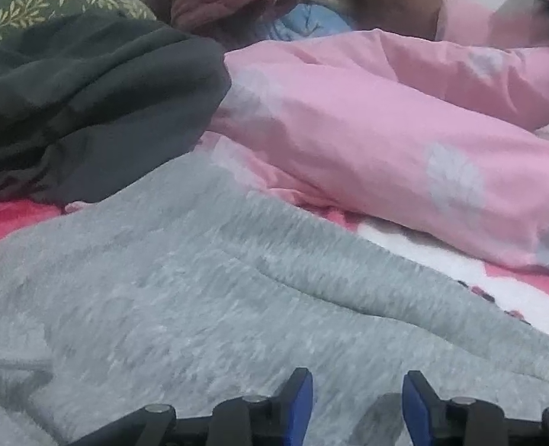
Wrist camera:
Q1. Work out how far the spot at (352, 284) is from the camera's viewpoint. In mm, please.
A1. approximately 197 mm

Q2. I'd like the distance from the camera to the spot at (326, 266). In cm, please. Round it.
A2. approximately 21 cm

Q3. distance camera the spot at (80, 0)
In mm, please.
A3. approximately 336 mm

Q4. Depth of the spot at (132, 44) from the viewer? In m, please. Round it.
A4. approximately 0.29 m

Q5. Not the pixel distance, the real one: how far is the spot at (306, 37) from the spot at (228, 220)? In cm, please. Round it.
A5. approximately 57 cm

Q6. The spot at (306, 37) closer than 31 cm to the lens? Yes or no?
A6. no

